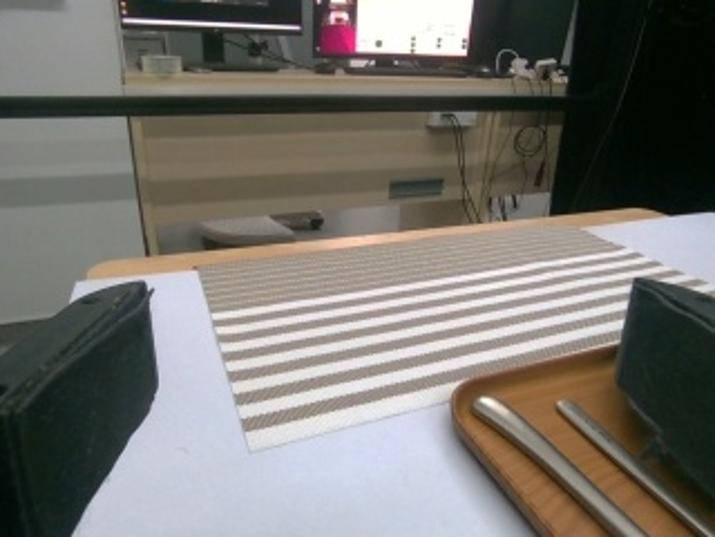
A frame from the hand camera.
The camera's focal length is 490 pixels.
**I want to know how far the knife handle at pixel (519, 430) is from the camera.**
~0.258 meters.

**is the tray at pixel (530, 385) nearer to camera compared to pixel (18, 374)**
Nope.

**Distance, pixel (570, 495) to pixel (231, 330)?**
~0.234 meters.

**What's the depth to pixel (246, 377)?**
~0.299 meters.

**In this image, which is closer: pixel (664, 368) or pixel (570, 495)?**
Pixel (664, 368).

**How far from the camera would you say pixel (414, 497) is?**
~0.224 meters.

